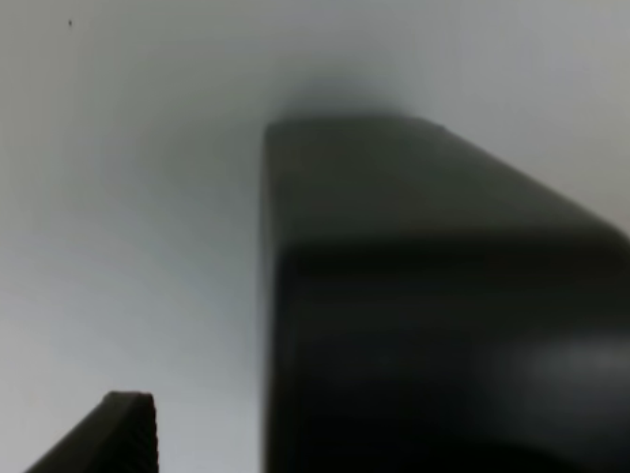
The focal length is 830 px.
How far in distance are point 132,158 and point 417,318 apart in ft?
0.321

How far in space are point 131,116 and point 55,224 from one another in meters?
0.027

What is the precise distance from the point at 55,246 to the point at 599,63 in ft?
0.374

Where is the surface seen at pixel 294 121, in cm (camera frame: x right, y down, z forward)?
(-0.4, -2.3, 16.2)

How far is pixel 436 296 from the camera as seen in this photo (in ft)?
0.259

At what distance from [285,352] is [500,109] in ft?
0.333

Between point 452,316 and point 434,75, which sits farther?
point 434,75

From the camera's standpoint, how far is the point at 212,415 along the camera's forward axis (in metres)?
0.179

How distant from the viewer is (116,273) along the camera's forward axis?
0.168 meters

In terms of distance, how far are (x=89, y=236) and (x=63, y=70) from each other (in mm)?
33

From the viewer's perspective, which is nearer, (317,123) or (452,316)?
(452,316)

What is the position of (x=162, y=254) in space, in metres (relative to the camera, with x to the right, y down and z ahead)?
(-0.031, 0.004, 0.168)

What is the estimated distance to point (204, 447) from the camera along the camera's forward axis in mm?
181

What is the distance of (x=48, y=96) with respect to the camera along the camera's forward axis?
0.157m

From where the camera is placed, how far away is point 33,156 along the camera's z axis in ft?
0.525

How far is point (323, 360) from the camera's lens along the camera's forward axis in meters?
0.078

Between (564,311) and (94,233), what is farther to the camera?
(94,233)

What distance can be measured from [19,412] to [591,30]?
139 millimetres

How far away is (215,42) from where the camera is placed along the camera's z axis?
0.157 metres

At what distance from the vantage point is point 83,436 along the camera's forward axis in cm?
10.5

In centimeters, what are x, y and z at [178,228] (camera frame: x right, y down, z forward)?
(-2.7, -0.2, 16.7)
